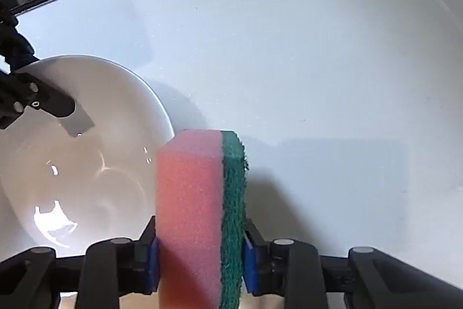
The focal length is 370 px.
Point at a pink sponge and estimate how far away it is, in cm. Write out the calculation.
Pixel: (192, 204)
Opposite edges: (156, 225), (245, 228)
Apparent size = sqrt((245 - 156)^2 + (228 - 225)^2) = 89 px
Real size: about 2.8 cm
Distance from the camera = focal length * real size / apparent size = 370 * 2.8 / 89 = 11.6 cm
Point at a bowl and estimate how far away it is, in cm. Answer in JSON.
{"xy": [16, 193], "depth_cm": 25.3}
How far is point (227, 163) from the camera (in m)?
0.115
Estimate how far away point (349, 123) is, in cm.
29.0
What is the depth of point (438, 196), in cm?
26.0
